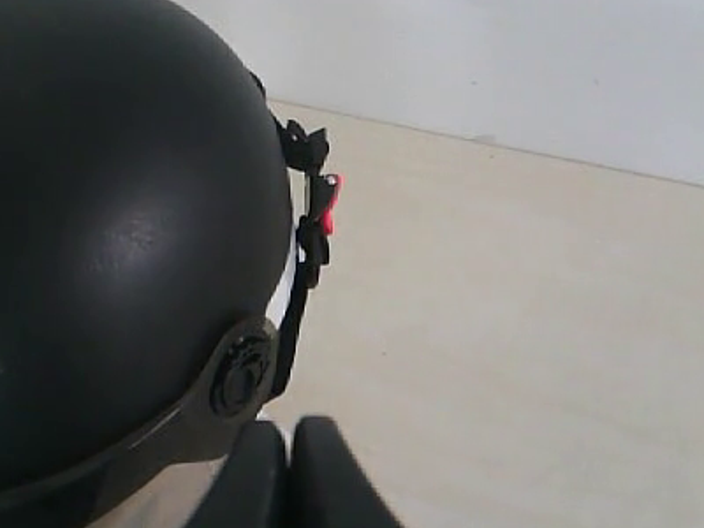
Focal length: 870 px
Pixel (451, 405) is at a depth of 632 mm.
Measured from the camera, pixel (629, 370) is 637 mm away.
Relative to the camera, pixel (374, 469) sits at a depth of 606 mm.
From the lens, pixel (391, 250) is about 728 mm away.
The range from the camera to pixel (685, 159) is 721 mm.
The real-world distance between pixel (460, 136) and pixel (629, 370) is approximately 269 mm.
The distance separating pixel (451, 405) and pixel (685, 159) is roughly 285 mm.
